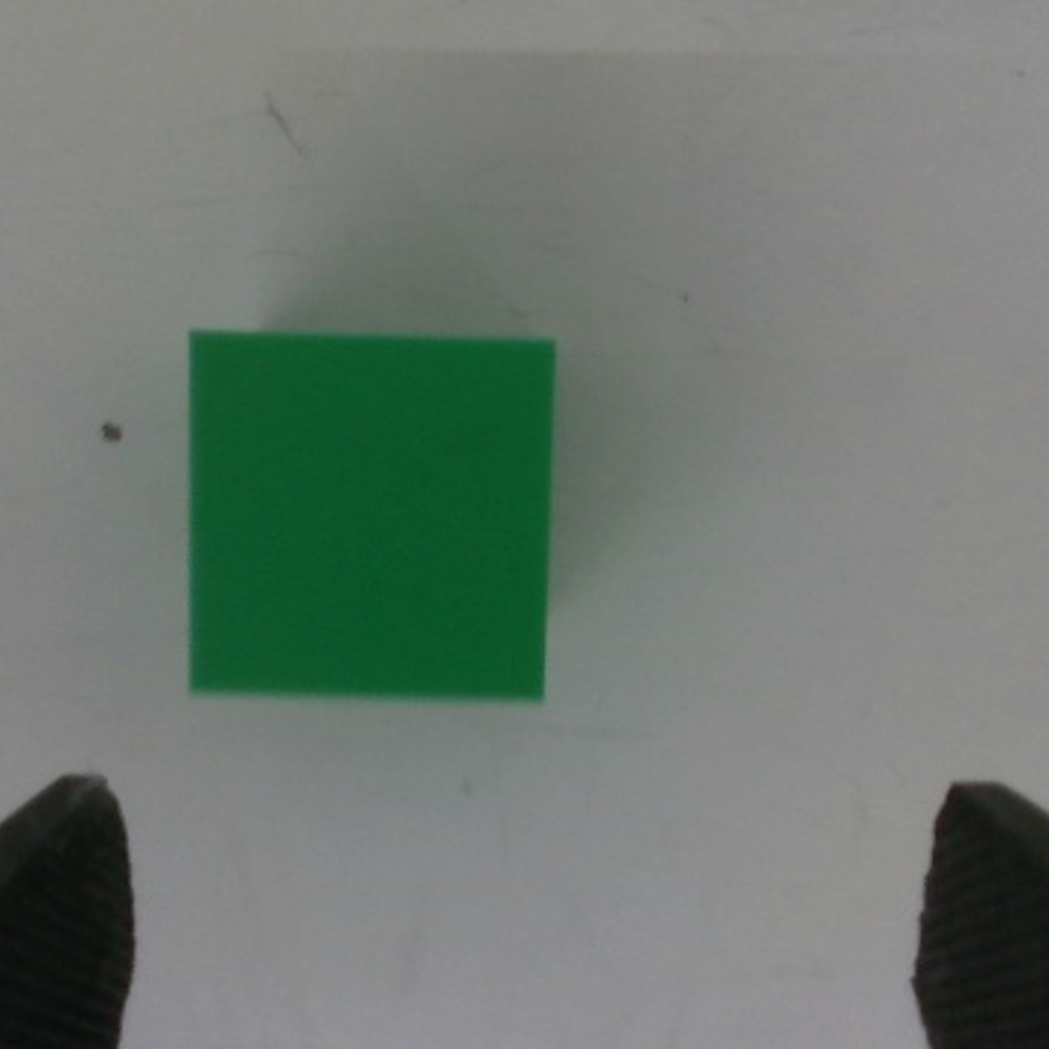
<question>Width of the green cube please. [centimetres]</question>
<answer>~5.0 centimeters</answer>
<question>I'd like the distance from the camera to the green cube. [centimetres]</question>
<answer>~18.2 centimeters</answer>
